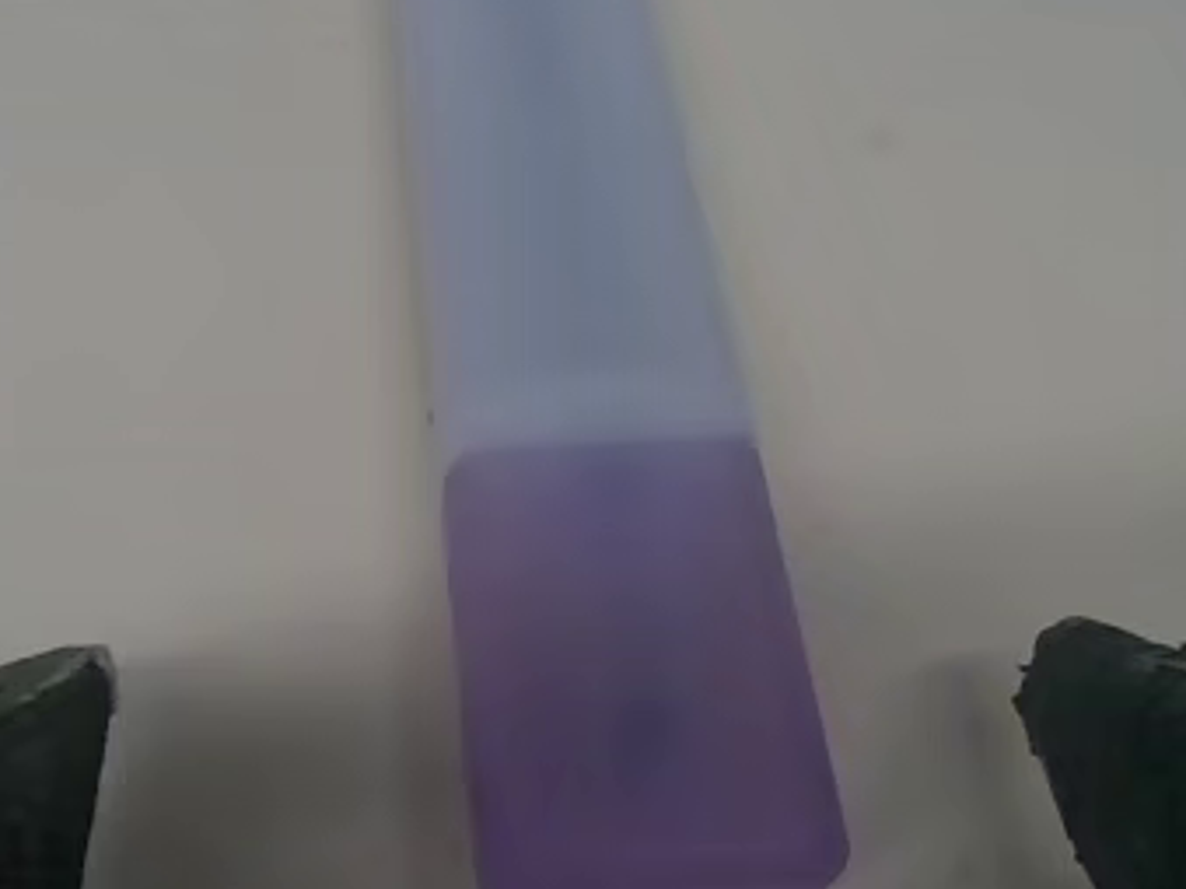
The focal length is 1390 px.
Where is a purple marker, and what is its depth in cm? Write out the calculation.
Pixel: (610, 386)
Endpoints: (433, 403), (739, 369)
Apparent span = sqrt((739 - 433)**2 + (403 - 369)**2) = 308 px
True span ~ 2.7 cm
Depth = focal length * true span / apparent span = 1390 * 2.7 / 308 = 12.2 cm
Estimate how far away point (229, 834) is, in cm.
11.3
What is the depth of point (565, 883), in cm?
9.9
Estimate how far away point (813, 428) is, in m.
0.135
